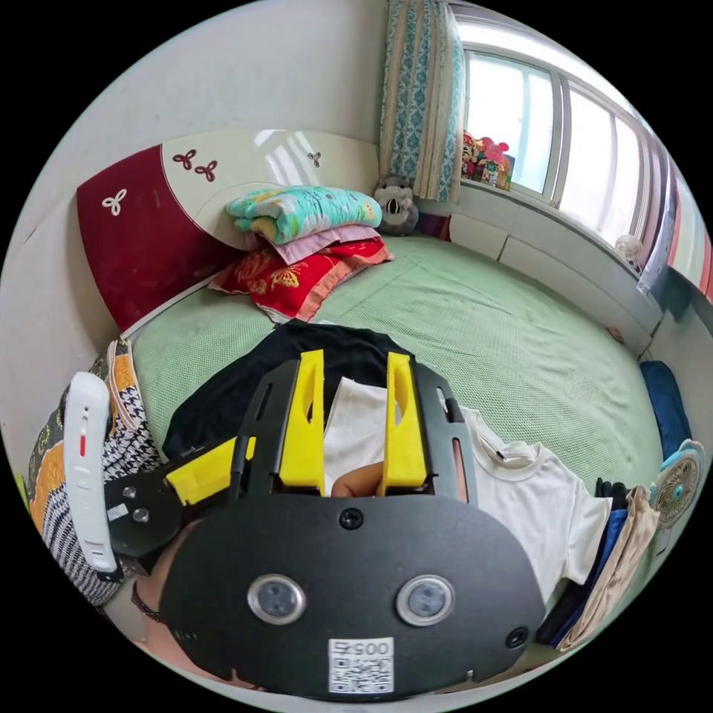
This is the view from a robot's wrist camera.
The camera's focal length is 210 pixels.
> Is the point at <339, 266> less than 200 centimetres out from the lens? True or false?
true
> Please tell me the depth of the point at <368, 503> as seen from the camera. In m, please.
0.049 metres
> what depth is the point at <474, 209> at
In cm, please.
101.0 centimetres
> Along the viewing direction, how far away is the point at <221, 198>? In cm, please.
52.5 centimetres
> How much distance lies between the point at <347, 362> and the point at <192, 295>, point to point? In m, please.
0.700 metres
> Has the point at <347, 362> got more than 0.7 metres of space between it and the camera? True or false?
false
